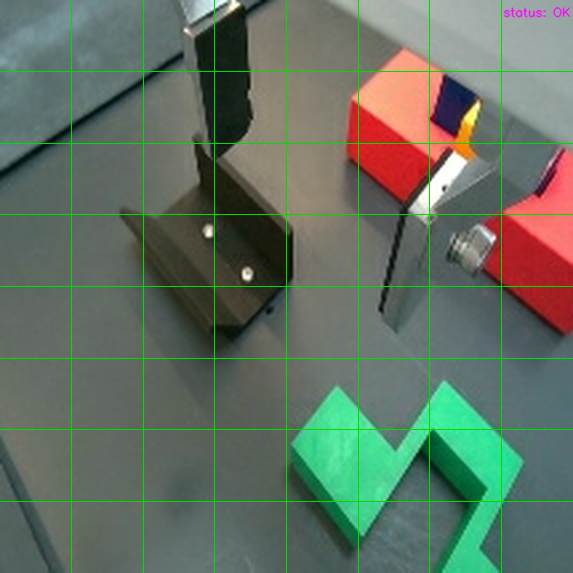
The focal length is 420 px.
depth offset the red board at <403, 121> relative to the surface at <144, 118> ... -3 inches
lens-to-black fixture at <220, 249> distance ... 14 inches
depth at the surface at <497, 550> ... 11 inches
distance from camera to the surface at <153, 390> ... 12 inches
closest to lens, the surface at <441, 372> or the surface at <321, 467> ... the surface at <321, 467>
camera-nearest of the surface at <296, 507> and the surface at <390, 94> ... the surface at <296, 507>
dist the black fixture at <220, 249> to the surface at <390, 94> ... 7 inches
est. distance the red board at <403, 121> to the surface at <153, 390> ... 11 inches
